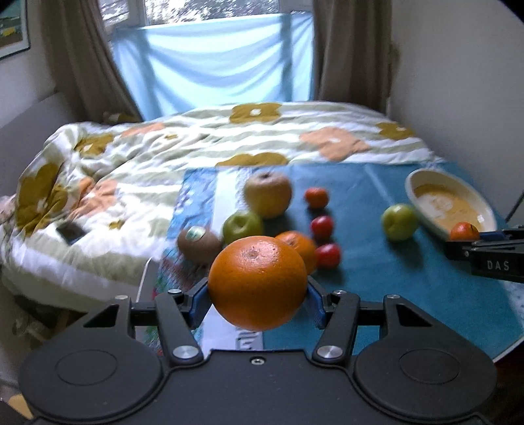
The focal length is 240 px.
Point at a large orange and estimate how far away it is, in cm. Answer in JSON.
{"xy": [257, 282], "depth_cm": 11.3}
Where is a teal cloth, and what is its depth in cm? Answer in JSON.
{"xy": [409, 284], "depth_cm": 26.3}
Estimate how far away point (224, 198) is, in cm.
40.2
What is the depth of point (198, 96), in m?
1.443
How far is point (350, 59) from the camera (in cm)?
117.0
